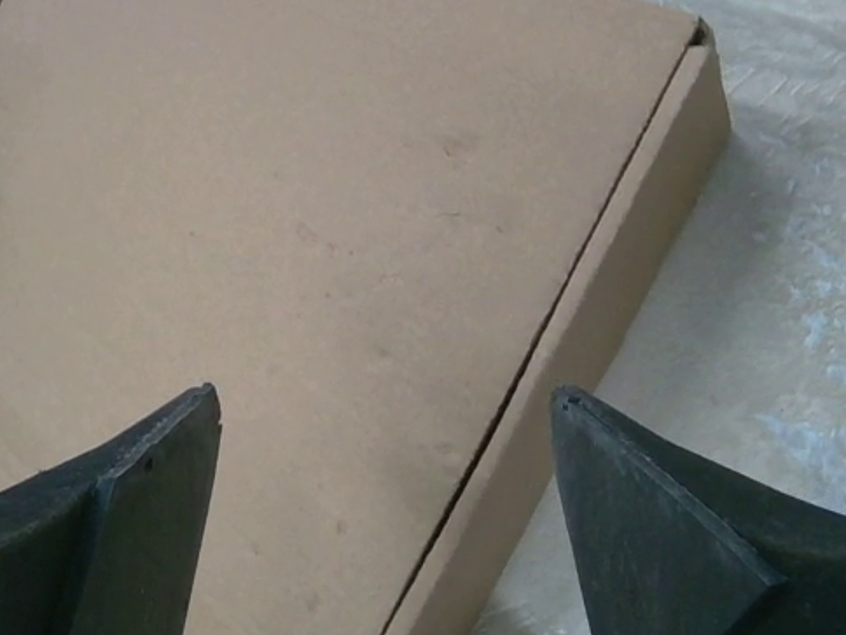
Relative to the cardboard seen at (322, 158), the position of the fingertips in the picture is lower.
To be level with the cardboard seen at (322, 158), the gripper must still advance 79 mm.
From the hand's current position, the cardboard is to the left.
